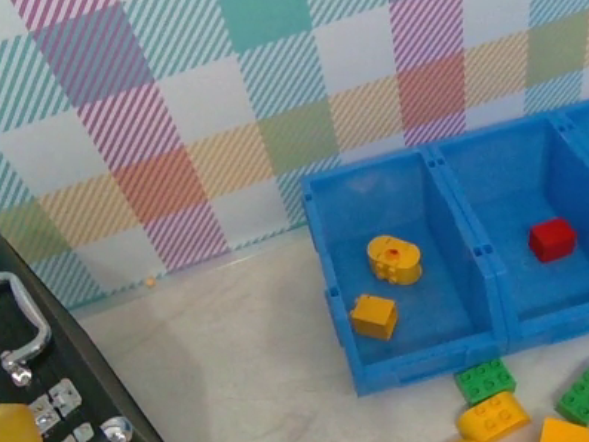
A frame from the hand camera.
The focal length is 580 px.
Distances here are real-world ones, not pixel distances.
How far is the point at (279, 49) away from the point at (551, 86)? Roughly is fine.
approximately 39 centimeters
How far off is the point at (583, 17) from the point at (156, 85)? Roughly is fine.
approximately 53 centimeters
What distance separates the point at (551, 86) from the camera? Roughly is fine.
approximately 76 centimeters
